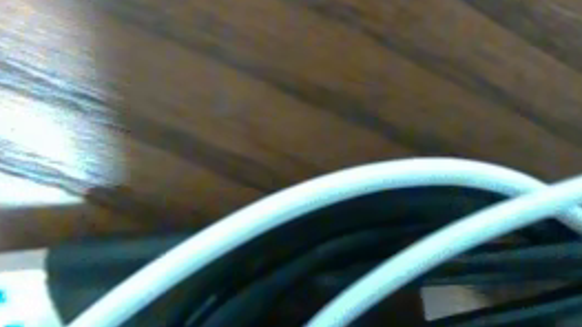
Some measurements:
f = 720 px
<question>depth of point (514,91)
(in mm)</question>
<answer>86 mm</answer>
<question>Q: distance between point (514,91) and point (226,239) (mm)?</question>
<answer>39 mm</answer>
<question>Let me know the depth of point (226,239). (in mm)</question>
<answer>87 mm</answer>
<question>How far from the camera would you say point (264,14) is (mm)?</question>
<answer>85 mm</answer>
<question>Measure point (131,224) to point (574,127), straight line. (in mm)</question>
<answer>56 mm</answer>
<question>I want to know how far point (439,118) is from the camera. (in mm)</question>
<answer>88 mm</answer>
